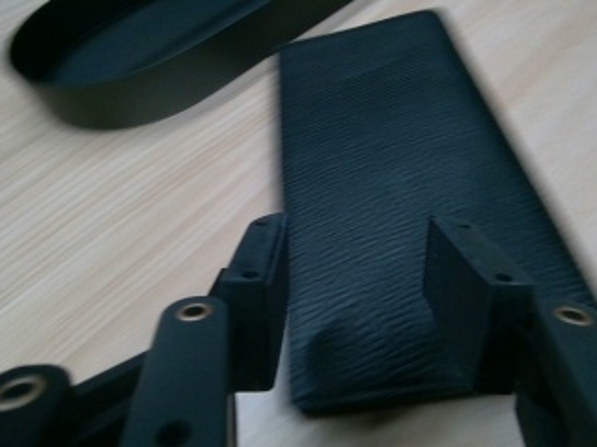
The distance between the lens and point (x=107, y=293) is 16.8 centimetres.
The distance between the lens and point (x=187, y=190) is 19.4 centimetres.
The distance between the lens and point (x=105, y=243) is 18.4 centimetres.
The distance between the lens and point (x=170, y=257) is 17.2 centimetres.
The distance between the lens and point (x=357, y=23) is 25.4 centimetres.
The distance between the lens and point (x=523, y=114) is 17.9 centimetres.
